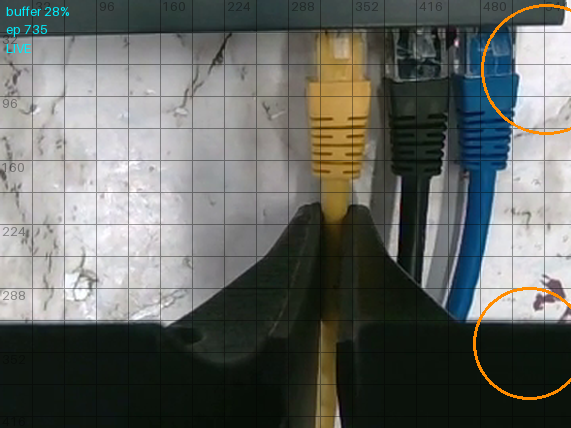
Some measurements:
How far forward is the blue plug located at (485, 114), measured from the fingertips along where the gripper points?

Approximately 0.4 inches.

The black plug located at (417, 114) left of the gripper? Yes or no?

no

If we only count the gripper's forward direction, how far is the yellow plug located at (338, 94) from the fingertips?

0.3 inches ahead.

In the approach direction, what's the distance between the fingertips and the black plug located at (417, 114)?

Approximately 0.3 inches.

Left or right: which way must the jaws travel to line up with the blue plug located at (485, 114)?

Easy: right.

